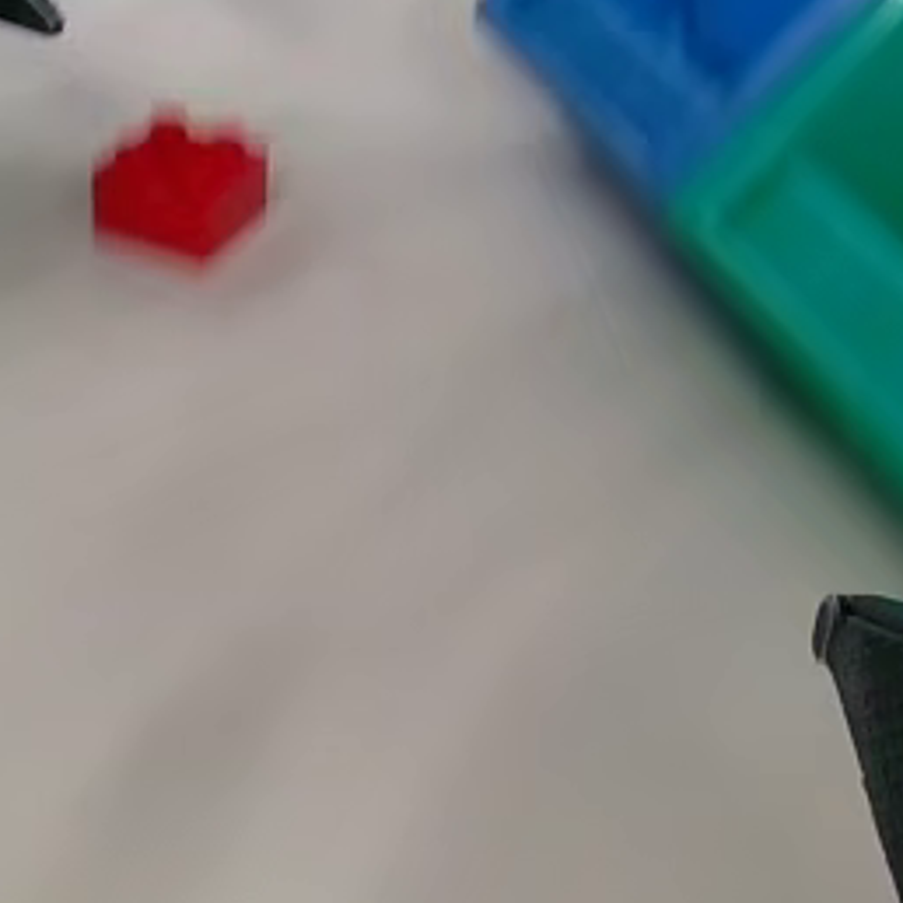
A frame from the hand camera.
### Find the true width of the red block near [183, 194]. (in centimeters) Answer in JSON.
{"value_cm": 3.7}

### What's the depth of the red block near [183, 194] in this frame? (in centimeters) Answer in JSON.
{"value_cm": 31.4}

